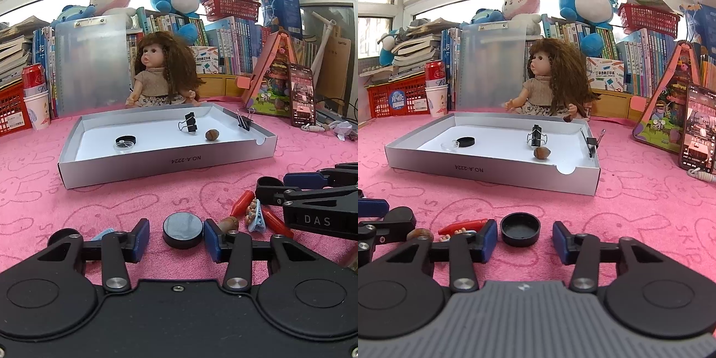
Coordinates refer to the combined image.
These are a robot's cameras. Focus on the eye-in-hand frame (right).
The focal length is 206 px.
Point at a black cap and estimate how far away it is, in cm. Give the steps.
Pixel: (520, 229)
Edge pixels: (520, 212), (520, 247)
Apparent size = 247 - 212 = 35 px
Physical size ~ 2.8 cm
Depth = focal length * physical size / apparent size = 206 * 2.8 / 35 = 16.5 cm
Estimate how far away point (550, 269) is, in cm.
14.1
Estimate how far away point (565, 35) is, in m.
0.544
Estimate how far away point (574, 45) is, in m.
0.546
